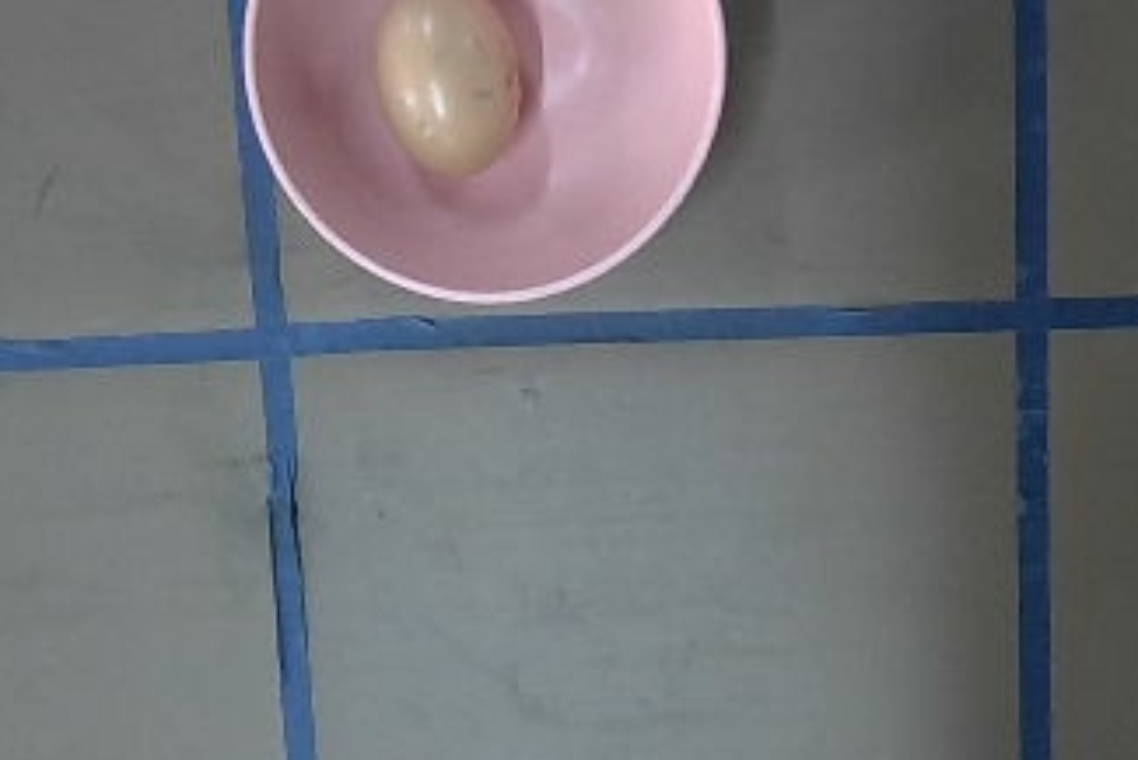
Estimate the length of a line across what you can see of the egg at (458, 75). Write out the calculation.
Physical span ≈ 4.1 cm
Endpoints: (379, 75), (519, 75)
Apparent span = 519 - 379 = 140 px
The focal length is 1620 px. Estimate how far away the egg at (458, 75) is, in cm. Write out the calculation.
Distance = focal length * physical span / apparent span = 1620 * 4.1 / 140 = 47.4 cm
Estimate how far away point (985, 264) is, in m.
0.498
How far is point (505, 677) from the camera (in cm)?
52.6
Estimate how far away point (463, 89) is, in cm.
46.3
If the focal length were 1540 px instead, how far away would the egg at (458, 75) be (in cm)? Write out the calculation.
Distance = focal length * physical span / apparent span = 1540 * 4.1 / 140 = 45.1 cm
